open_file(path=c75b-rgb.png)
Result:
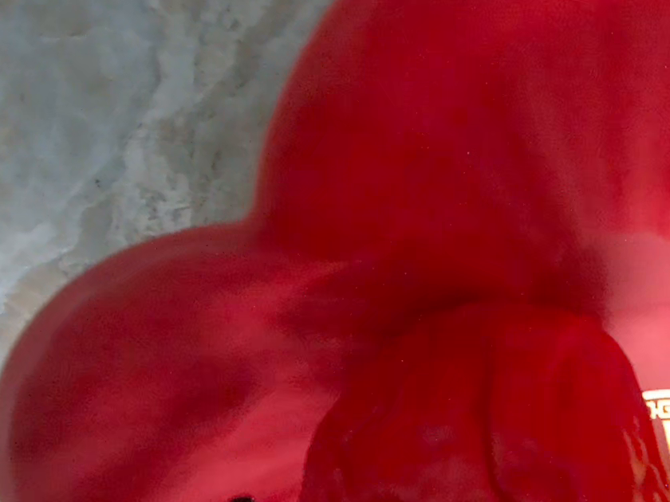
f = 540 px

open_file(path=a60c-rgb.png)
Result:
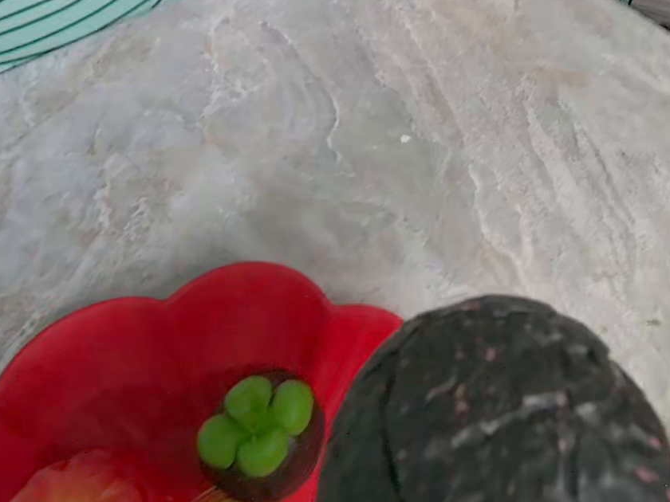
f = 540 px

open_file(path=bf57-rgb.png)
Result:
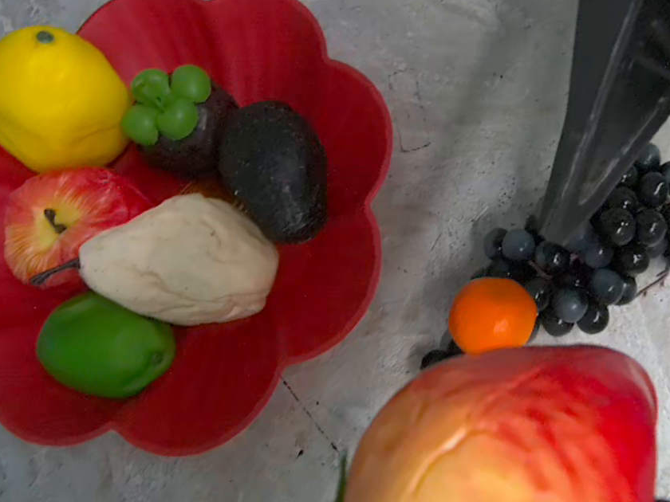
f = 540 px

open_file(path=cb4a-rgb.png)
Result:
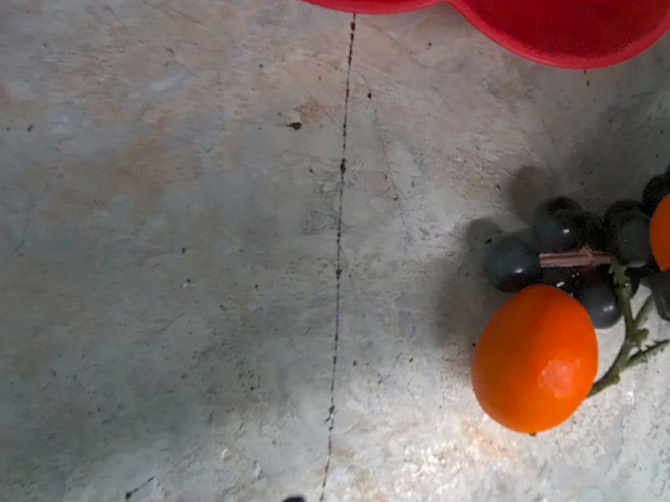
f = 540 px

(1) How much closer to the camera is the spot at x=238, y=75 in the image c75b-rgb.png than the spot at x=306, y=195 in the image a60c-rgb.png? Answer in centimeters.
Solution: 30.3
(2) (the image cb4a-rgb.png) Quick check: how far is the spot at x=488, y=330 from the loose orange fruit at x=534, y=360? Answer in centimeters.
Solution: 2.2
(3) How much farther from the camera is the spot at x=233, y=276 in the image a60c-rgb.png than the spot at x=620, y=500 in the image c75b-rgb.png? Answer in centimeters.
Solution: 26.4
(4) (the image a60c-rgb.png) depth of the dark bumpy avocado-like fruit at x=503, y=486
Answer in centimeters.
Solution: 6.2
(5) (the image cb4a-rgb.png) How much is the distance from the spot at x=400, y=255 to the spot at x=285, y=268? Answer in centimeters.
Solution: 3.7
